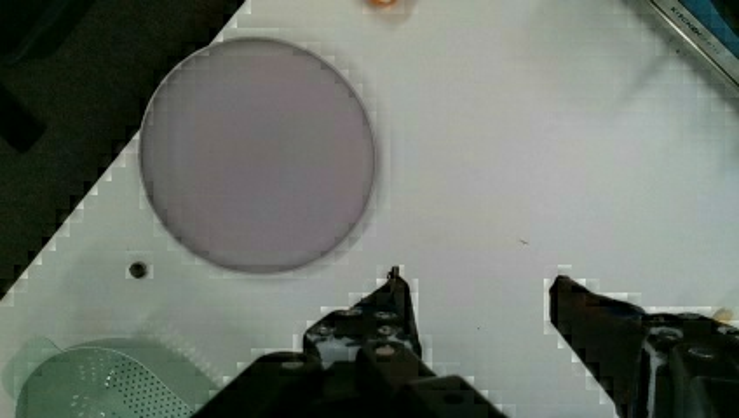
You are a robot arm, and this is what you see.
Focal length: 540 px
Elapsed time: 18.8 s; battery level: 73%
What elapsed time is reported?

The reported elapsed time is 18.8 s.

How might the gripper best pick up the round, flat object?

It should grasp the object gently by its rim and keep it level while lifting.

What's the camera depth reading for the green colander at (x=105, y=384)? Measure in mm.

465

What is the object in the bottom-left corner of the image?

It is a pale green colander with small perforations.

How far from the camera would you say the point at (x=405, y=234) is? Measure in mm.

503

Can you measure the purple plate at (x=257, y=152) to the green colander at (x=105, y=384)? Measure in mm.

240

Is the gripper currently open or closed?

The gripper is open.

